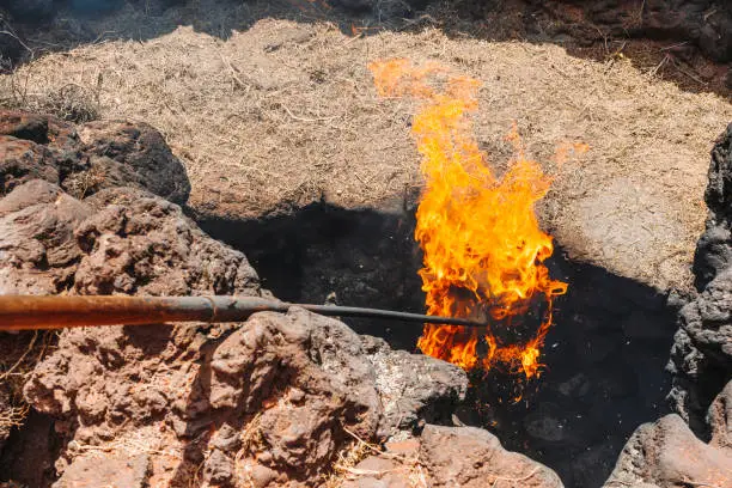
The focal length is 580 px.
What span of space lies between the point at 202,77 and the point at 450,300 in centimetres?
470

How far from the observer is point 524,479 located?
9.21 ft

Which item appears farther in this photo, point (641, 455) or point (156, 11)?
point (156, 11)

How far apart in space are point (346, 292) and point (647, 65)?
16.7 ft

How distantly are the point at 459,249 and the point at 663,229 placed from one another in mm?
2009

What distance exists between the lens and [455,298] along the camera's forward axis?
6246 millimetres

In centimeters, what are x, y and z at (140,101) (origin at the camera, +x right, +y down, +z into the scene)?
(-300, -190, 767)

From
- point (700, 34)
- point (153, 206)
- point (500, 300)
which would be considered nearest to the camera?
point (153, 206)

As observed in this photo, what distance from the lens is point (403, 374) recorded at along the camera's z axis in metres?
3.88

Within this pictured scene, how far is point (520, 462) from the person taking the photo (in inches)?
113

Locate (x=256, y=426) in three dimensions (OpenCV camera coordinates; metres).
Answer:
(-0.54, 0.90, 2.84)

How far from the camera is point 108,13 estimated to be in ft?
32.1

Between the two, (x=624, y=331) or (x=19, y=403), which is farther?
(x=624, y=331)

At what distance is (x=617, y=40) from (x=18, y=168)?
7585 millimetres

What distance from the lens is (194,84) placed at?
7934mm

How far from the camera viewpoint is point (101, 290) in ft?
10.5

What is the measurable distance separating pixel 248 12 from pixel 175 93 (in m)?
2.33

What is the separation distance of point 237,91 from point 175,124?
102 centimetres

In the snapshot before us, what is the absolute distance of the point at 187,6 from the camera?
9.55 meters

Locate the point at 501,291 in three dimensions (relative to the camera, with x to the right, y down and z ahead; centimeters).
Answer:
(139, 48, 591)

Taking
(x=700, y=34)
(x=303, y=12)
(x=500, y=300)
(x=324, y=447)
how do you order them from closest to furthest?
(x=324, y=447), (x=500, y=300), (x=700, y=34), (x=303, y=12)

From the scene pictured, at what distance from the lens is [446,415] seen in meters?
4.17

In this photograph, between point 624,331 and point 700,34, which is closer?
point 624,331
